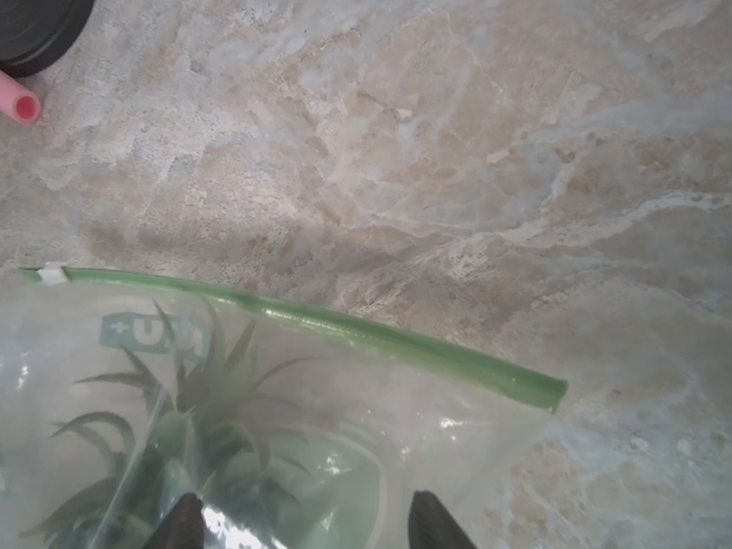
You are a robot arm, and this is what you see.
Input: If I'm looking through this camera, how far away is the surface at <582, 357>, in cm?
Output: 20.0 centimetres
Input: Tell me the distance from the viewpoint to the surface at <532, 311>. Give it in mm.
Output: 206 millimetres
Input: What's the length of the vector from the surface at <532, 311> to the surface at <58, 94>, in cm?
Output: 34.6 centimetres
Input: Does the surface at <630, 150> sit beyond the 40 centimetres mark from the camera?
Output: nope
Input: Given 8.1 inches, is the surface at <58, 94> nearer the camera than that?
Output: nope
